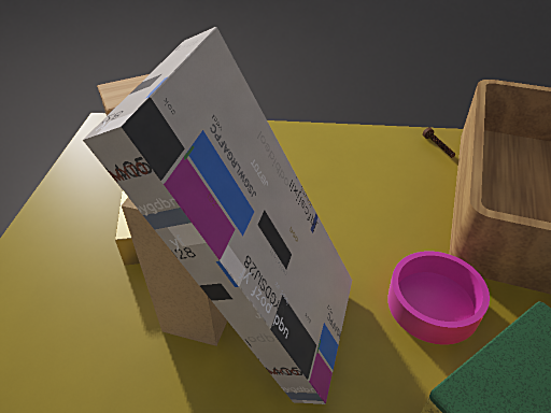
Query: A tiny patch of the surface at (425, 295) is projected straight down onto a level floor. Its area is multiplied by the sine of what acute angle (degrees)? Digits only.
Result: 90
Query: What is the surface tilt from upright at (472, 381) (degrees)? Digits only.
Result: 90
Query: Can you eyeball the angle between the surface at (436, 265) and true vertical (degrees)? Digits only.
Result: 1
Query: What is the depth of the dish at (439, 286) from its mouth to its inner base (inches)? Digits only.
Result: 0.7
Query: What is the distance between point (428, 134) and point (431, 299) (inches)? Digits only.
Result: 8.1
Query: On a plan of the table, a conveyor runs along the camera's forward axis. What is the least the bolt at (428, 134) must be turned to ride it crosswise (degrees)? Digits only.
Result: 69
